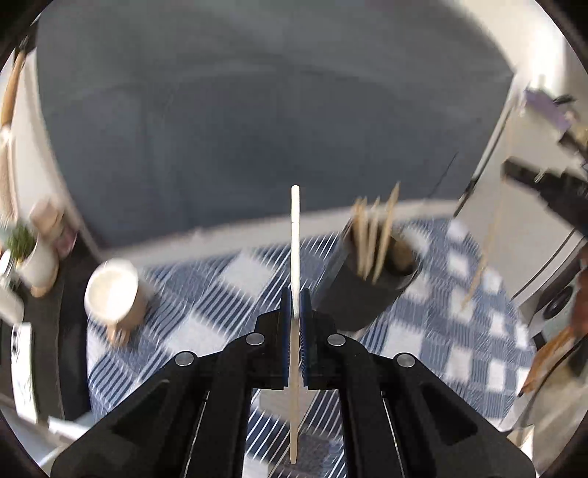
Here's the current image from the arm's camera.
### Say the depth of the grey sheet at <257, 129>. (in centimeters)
31.4 centimeters

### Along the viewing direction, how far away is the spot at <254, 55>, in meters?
0.225 meters

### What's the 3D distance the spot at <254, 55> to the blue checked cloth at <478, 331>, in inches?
26.4 inches

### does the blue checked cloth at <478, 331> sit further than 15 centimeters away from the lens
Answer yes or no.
Yes

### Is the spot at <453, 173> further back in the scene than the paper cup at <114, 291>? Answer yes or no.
Yes

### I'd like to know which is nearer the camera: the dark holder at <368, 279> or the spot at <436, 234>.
The dark holder at <368, 279>

